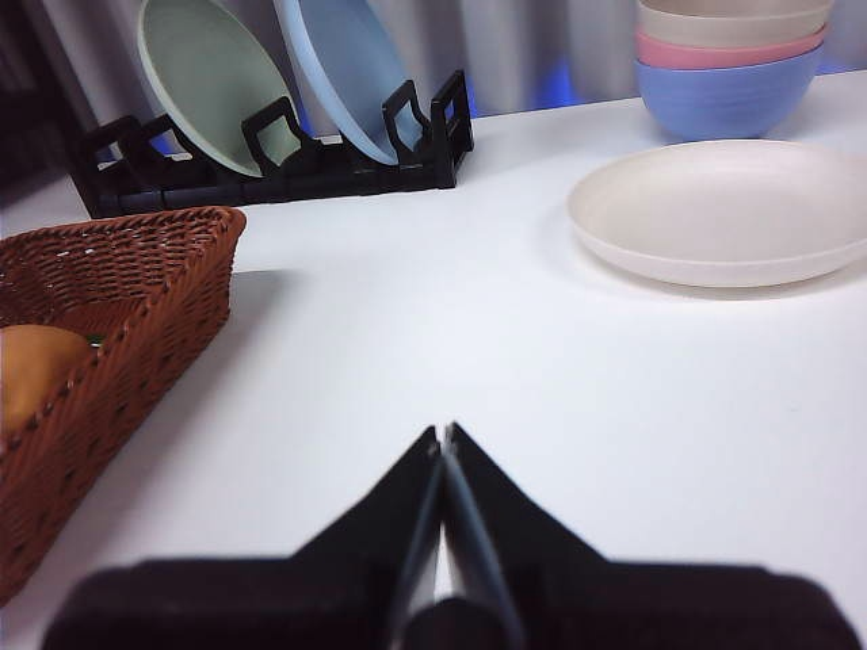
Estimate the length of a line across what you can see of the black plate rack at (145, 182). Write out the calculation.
Physical size ≈ 41.1 cm
Edge pixels: (76, 181), (470, 127)
Apparent size = √((470 - 76)² + (181 - 127)²) = 398 px
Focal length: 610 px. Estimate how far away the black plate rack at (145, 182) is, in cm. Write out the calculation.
Distance from the camera = focal length × physical size / apparent size = 610 × 41.1 / 398 = 63.0 cm
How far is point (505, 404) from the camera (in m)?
0.30
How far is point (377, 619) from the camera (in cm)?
6.4
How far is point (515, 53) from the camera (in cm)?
71.9
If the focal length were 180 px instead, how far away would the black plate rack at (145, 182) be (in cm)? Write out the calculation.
Distance from the camera = focal length × physical size / apparent size = 180 × 41.1 / 398 = 18.6 cm
